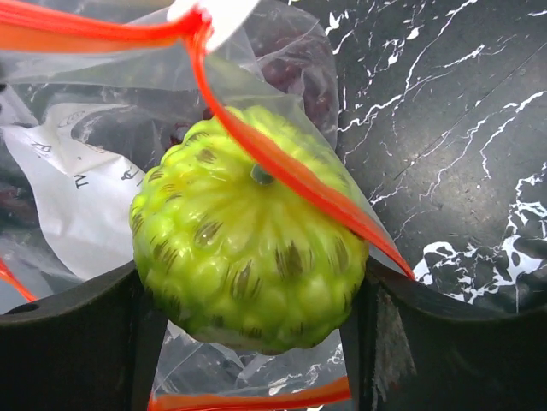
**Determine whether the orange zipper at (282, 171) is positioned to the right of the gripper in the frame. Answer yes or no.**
yes

